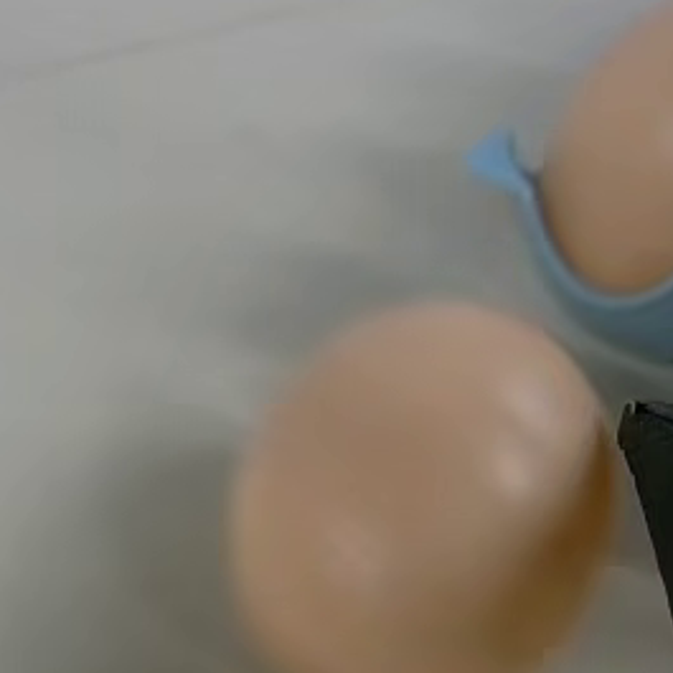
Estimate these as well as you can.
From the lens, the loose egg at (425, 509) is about 0.096m away.
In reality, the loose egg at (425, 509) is 0.044m wide.
